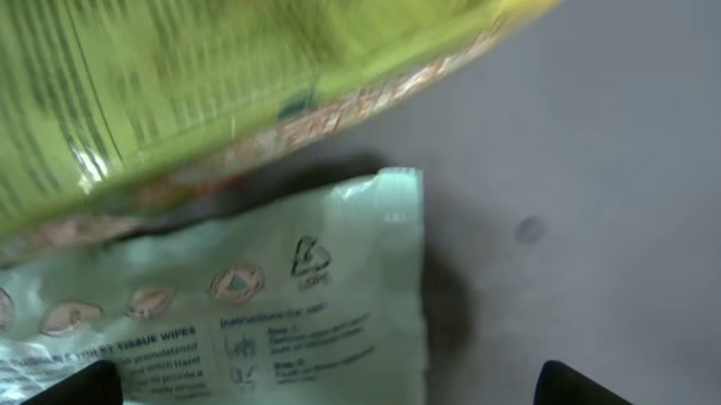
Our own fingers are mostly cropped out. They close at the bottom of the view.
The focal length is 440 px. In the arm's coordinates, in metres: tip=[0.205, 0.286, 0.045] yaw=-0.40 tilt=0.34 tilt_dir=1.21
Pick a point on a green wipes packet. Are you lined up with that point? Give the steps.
Green wipes packet: at (250, 311)
Going straight down, the gripper lands at: (316, 365)
Offset right in the image ≈ -0.016 m
Offset up in the image ≈ 0.014 m
Image right, in the arm's axes = (cos(yaw), sin(yaw)) = (cos(-0.40), sin(-0.40)) = (0.921, -0.389)
Image up, in the arm's axes = (-sin(yaw), cos(yaw)) = (0.389, 0.921)
Move = offset right · image right + offset up · image up = -0.016 · (0.921, -0.389) + 0.014 · (0.389, 0.921) = (-0.009, 0.019) m
Goal = tip + move = (0.205, 0.286) + (-0.009, 0.019) = (0.196, 0.305) m
Length of the move = √((-0.009)² + 0.019²) = 0.021 m
Lined up (within 0.02 m)? 0.021 ≥ 0.02, so no
